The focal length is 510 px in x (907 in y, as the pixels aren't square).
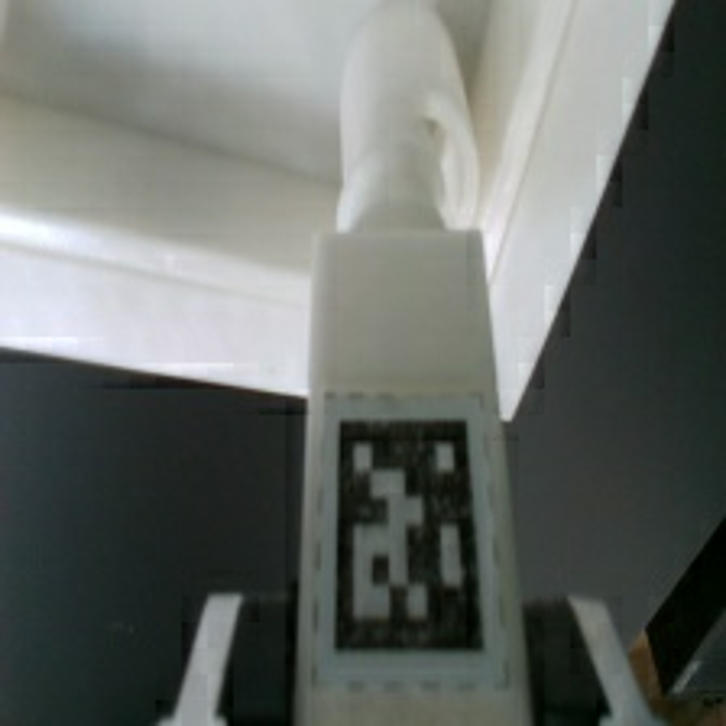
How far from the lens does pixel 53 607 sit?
23.8cm

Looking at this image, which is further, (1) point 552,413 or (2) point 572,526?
(2) point 572,526

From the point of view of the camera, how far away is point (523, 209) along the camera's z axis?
12.7 cm

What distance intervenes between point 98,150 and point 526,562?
0.20 meters

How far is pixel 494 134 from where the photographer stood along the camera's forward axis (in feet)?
0.41

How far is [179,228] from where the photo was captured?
0.410ft

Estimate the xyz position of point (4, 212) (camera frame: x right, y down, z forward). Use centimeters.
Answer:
(-8.4, -1.9, 11.8)

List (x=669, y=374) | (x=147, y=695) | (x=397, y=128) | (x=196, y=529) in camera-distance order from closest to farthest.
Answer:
(x=397, y=128)
(x=669, y=374)
(x=196, y=529)
(x=147, y=695)

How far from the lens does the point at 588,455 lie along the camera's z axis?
21.3 cm

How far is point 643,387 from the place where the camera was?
0.648 ft

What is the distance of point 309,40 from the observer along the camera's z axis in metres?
0.13

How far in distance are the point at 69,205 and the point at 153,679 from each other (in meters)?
0.20

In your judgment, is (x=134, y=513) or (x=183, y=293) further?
(x=134, y=513)

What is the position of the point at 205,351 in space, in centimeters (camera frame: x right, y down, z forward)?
(-4.3, -0.1, 13.5)

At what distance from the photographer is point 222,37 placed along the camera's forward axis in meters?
0.13

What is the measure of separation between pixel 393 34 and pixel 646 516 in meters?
0.19

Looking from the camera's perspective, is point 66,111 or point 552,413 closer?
point 66,111

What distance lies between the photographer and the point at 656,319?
0.601ft

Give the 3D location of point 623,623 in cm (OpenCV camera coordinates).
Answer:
(13.8, 8.1, 27.7)

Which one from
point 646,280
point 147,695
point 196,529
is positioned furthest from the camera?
point 147,695

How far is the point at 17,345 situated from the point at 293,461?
0.10 m

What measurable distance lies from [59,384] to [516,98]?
0.521 feet

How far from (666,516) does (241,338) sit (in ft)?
0.67
